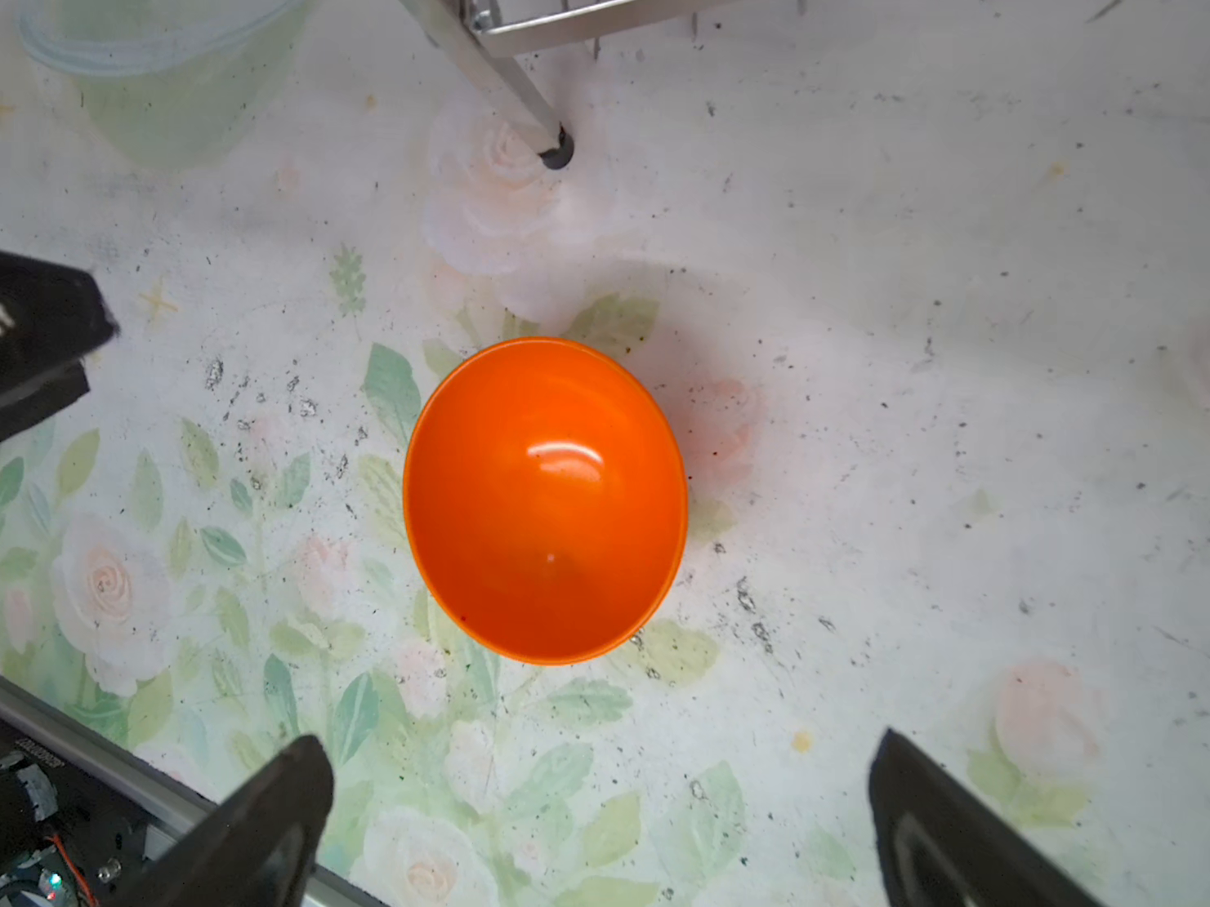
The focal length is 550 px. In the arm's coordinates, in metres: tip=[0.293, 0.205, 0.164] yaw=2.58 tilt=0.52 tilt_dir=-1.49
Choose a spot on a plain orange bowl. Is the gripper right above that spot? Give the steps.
Plain orange bowl: at (544, 461)
Going straight down, the gripper lands at: (705, 553)
Error right in the picture ≈ -0.069 m
Error up in the picture ≈ 0.038 m
Picture right, in the arm's axes = (cos(yaw), sin(yaw)) = (cos(2.58), sin(2.58)) = (-0.846, 0.533)
Picture up, in the arm's axes = (-sin(yaw), cos(yaw)) = (-0.533, -0.846)
Move = error right × picture right + error up × picture up = -0.069 × (-0.846, 0.533) + 0.038 × (-0.533, -0.846) = (0.038, -0.069) m
Target = tip + move = (0.293, 0.205) + (0.038, -0.069) = (0.331, 0.136) m
Distance to move = √(0.038² + (-0.069)²) = 0.079 m
Lined up (within 0.02 m)? 0.079 ≥ 0.02, so no
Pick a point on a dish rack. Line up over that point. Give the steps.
Dish rack: at (452, 6)
Going straight down, the gripper lands at: (705, 553)
Error right in the picture ≈ -0.064 m
Error up in the picture ≈ 0.171 m
Picture right, in the arm's axes = (cos(yaw), sin(yaw)) = (cos(2.58), sin(2.58)) = (-0.846, 0.533)
Picture up, in the arm's axes = (-sin(yaw), cos(yaw)) = (-0.533, -0.846)
Move = error right × picture right + error up × picture up = -0.064 × (-0.846, 0.533) + 0.171 × (-0.533, -0.846) = (-0.037, -0.179) m
Target = tip + move = (0.293, 0.205) + (-0.037, -0.179) = (0.256, 0.026) m
Distance to move = √((-0.037)² + (-0.179)²) = 0.183 m
Already lined up (within 0.02 m)? 0.183 ≥ 0.02, so no
